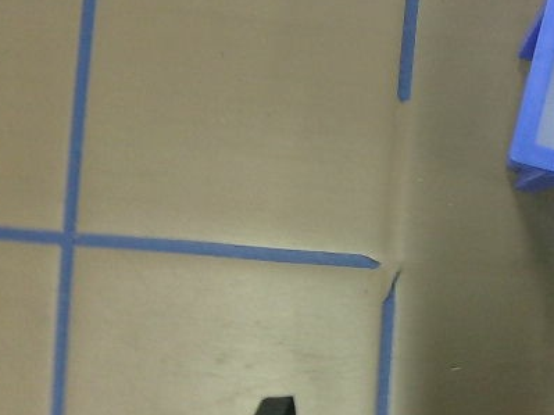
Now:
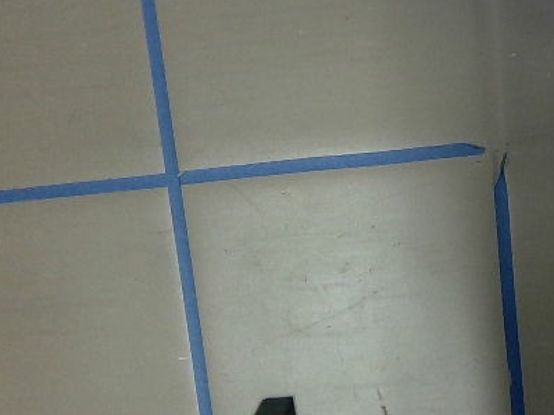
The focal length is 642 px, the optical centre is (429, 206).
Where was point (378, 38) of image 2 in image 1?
[296, 141]
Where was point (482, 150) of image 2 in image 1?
[377, 265]
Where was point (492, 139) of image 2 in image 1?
[388, 255]
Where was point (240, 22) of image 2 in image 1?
[168, 104]
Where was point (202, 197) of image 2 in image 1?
[92, 262]
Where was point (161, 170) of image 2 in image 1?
[58, 227]
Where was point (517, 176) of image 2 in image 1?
[406, 296]
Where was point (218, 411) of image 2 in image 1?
out of view
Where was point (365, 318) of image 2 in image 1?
[231, 414]
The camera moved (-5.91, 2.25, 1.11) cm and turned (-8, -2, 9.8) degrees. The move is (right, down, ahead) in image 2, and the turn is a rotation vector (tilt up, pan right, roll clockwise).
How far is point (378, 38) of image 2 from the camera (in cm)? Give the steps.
In image 1: (296, 141)
Lens distortion: small
Without the rotation = (296, 141) rotated by (8, 2, -9.8) degrees = (300, 72)
Disparity in x = 300 − 378 = -78 px
Pixels from centre = 300 − 429 = -129 px
Depth = (focal length × move right − pixels from centre × move ahead) ÷ disparity = (642 × (-5.91) − (-129) × 1.11) ÷ (-78) = (-3794.22 − (-143.19)) ÷ (-78) = -3651.03 ÷ (-78) = 46.8 cm
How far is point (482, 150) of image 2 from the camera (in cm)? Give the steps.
In image 1: (377, 265)
Lens distortion: small
Without the rotation = (377, 265) rotated by (8, 2, -9.8) degrees = (403, 182)
Disparity in x = 403 − 482 = -79 px
Pixels from centre = 403 − 429 = -26 px
Depth = (focal length × move right − pixels from centre × move ahead) ÷ disparity = (642 × (-5.91) − (-26) × 1.11) ÷ (-79) = (-3794.22 − (-28.86)) ÷ (-79) = -3765.36 ÷ (-79) = 47.7 cm
